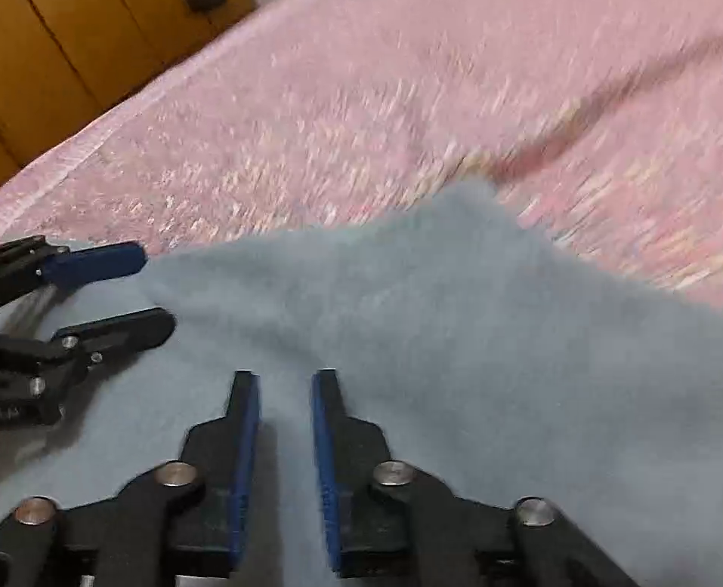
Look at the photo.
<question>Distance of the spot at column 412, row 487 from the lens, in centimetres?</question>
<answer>7.9 centimetres</answer>
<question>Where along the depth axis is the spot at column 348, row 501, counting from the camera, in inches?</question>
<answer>3.1 inches</answer>
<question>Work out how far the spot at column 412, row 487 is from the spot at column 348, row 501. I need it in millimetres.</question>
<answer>12 millimetres</answer>
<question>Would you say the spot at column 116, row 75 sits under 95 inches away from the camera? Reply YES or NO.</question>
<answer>YES</answer>
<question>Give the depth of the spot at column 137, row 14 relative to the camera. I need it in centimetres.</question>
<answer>163.6 centimetres</answer>
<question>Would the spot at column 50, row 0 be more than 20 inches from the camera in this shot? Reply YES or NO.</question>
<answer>YES</answer>
